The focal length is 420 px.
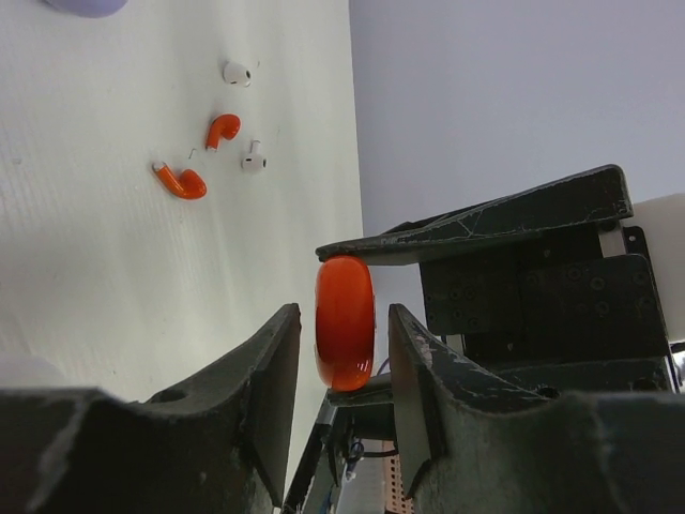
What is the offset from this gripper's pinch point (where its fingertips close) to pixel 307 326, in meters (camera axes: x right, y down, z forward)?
(-0.041, 0.054, 0.290)

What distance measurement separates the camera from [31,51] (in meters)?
0.137

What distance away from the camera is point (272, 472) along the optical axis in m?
0.087

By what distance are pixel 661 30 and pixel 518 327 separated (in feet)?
2.260

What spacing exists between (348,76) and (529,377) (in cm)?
57.7

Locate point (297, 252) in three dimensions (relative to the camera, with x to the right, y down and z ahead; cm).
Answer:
(-5.0, -0.4, 40.0)

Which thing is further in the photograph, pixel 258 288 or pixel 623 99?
pixel 623 99

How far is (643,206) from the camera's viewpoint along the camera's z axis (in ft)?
0.556

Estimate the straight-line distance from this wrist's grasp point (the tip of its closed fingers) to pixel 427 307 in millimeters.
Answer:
78

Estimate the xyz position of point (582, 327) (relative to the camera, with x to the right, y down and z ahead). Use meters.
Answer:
(0.097, 0.029, 0.172)

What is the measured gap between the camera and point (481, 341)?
19.9cm

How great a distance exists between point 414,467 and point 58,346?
0.130m

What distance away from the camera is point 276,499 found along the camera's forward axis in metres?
0.093

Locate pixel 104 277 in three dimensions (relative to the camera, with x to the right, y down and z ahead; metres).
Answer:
(-0.099, 0.009, 0.167)

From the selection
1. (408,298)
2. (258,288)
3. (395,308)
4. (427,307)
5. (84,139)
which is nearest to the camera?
(395,308)

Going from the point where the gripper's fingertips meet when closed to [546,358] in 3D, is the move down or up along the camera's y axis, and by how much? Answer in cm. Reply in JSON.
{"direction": "down", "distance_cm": 2.5}

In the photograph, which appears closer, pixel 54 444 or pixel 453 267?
pixel 54 444

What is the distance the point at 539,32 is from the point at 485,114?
0.462 ft

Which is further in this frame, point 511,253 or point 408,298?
point 408,298

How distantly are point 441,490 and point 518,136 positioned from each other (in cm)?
73.1

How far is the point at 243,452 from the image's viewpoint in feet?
0.205

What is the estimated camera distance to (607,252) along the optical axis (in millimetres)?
172

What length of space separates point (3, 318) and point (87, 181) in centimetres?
5.7

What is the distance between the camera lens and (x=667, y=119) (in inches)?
25.83

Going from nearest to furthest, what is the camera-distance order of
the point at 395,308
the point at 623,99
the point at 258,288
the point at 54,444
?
the point at 54,444 → the point at 395,308 → the point at 258,288 → the point at 623,99

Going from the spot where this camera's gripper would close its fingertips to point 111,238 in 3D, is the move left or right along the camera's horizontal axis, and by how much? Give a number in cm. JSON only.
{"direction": "left", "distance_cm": 9.6}

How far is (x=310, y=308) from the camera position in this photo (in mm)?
447
